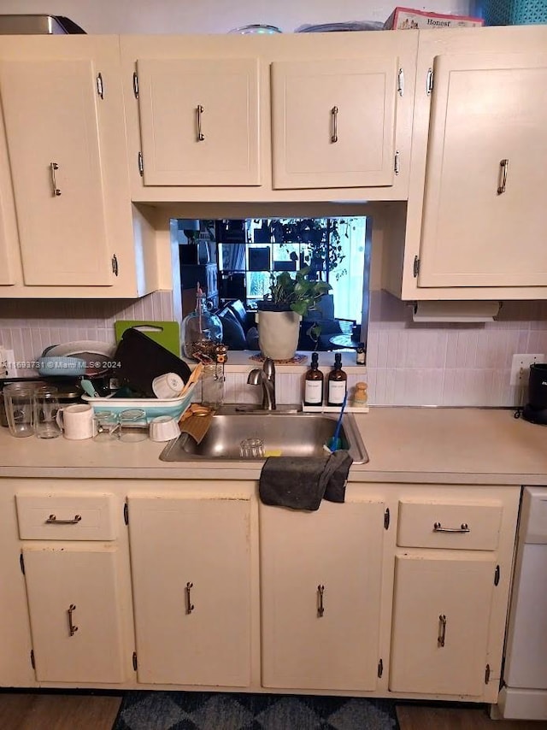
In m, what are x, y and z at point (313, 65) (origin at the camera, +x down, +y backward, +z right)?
(-0.84, -1.42, 0.11)

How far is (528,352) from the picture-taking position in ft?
6.08

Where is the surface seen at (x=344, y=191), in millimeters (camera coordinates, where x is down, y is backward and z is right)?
(-514, -1496, 209)

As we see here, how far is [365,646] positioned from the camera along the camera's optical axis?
59.7 inches

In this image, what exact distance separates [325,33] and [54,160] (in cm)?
86

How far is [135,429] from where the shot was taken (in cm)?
163

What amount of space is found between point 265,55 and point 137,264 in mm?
717

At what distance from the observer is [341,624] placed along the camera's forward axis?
4.93ft

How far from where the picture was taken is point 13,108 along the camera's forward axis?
1470 millimetres

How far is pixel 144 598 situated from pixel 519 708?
1.18 meters

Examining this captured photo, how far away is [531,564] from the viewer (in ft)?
4.66

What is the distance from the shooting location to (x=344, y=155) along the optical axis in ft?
4.80

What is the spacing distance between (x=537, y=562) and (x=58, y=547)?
54.2 inches

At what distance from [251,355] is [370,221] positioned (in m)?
0.68

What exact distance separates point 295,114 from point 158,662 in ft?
5.57

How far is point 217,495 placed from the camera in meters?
1.44

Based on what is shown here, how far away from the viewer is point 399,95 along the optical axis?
142 centimetres

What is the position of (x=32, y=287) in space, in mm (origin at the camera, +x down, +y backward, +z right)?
(-248, -1612, -773)
